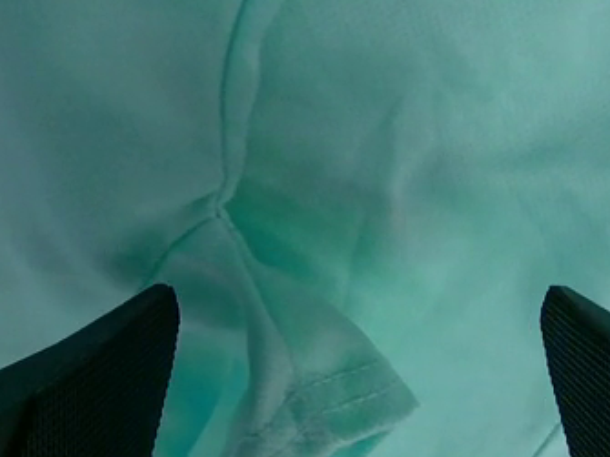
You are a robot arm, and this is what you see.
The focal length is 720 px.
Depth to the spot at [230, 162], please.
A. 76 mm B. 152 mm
B

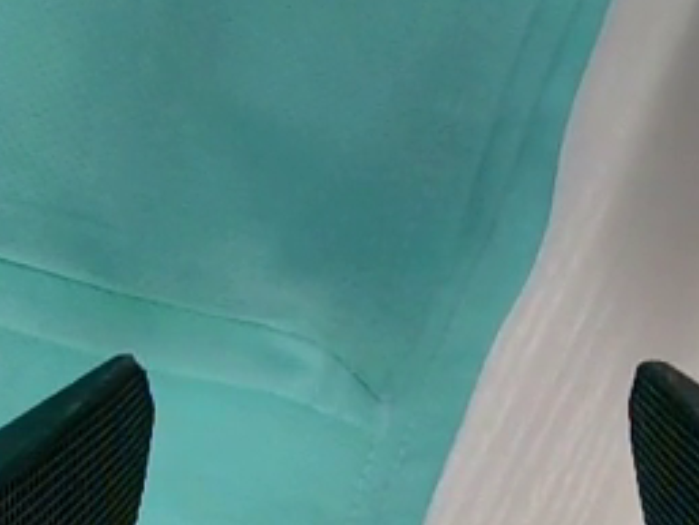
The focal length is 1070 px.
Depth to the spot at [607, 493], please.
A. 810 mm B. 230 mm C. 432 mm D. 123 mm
B

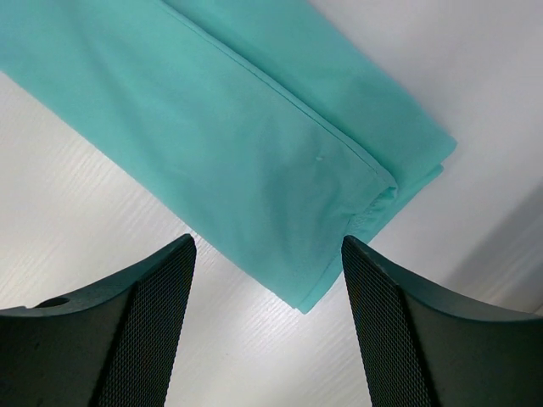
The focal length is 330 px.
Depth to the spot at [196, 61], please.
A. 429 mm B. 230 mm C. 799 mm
B

